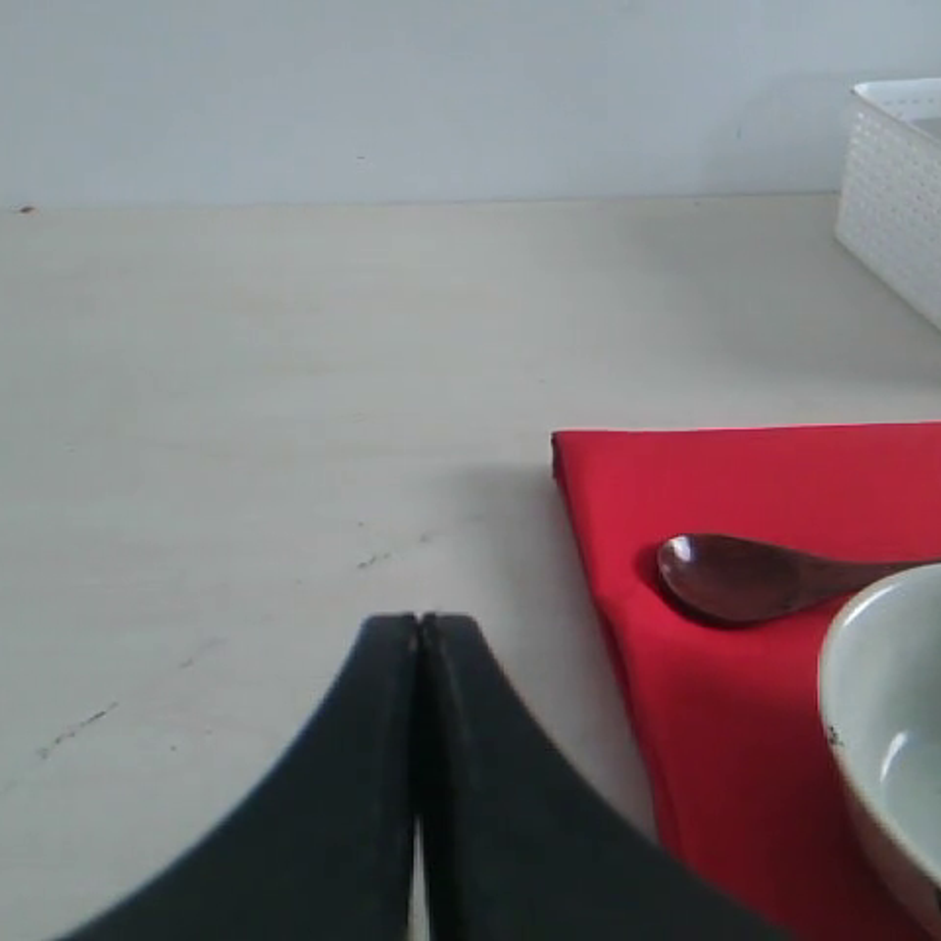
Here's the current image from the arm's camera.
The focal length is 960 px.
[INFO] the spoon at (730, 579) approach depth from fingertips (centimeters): 21
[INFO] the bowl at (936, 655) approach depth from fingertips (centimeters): 15
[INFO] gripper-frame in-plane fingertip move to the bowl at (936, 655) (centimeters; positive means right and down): [15, 9]
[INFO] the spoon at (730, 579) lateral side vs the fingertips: right
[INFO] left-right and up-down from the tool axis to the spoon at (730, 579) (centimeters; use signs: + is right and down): [11, 10]
